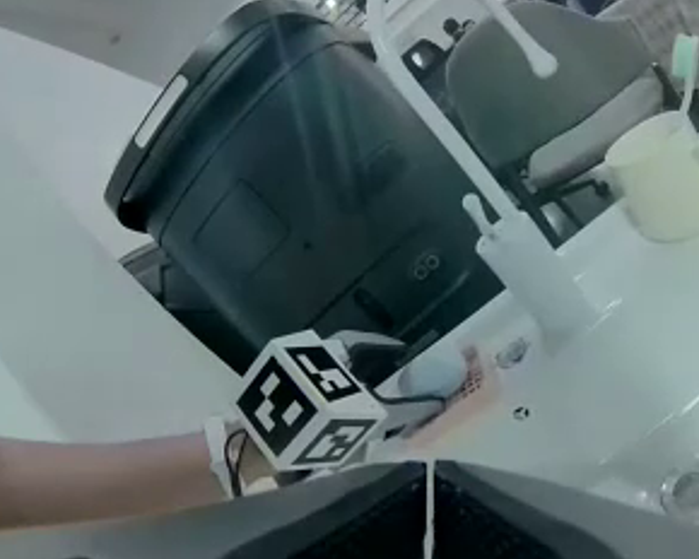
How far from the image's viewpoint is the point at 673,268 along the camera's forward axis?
23.4 cm

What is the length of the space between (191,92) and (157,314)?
1.085ft

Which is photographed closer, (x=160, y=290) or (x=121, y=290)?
(x=121, y=290)

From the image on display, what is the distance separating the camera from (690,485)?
0.675 feet

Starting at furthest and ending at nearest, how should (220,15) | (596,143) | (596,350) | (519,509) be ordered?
(220,15)
(596,143)
(596,350)
(519,509)

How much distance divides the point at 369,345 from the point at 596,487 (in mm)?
285

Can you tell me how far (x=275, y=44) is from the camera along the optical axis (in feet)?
1.675

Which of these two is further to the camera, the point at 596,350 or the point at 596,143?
the point at 596,143

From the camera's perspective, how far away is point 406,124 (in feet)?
1.796

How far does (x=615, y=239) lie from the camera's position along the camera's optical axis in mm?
296

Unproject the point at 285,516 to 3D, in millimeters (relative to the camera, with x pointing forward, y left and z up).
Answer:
(73, 16, -52)

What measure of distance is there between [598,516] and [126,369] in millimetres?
539

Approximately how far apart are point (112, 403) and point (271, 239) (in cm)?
33.2

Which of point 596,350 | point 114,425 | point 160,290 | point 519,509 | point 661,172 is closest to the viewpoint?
point 519,509

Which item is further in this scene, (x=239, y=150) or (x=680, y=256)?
(x=239, y=150)

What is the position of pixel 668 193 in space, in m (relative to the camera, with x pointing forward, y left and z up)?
(0.219, -0.254, 0.074)

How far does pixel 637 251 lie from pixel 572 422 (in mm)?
180

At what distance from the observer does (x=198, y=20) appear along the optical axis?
14.124 ft

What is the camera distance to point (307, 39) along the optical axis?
1.730 ft

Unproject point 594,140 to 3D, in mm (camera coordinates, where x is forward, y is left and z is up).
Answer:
(687, -550, 333)

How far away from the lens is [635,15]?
85.2 cm

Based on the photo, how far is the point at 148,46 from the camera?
4.174 meters

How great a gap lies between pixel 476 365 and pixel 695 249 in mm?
247
